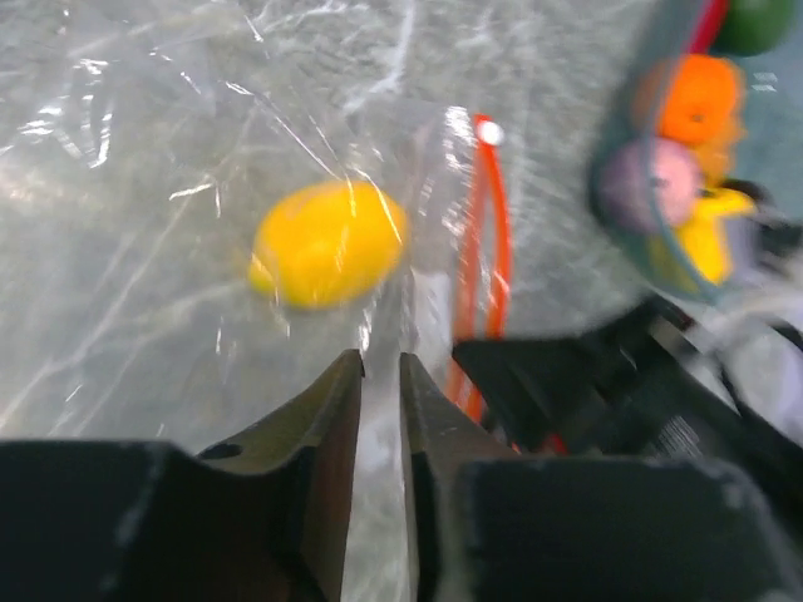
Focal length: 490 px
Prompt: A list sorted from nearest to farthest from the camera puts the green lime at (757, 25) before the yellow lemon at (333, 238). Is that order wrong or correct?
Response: wrong

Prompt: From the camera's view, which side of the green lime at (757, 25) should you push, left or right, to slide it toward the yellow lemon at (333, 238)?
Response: right

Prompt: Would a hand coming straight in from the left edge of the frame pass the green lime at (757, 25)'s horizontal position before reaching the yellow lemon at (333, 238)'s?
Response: no

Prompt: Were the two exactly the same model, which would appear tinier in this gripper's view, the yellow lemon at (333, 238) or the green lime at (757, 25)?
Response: the green lime

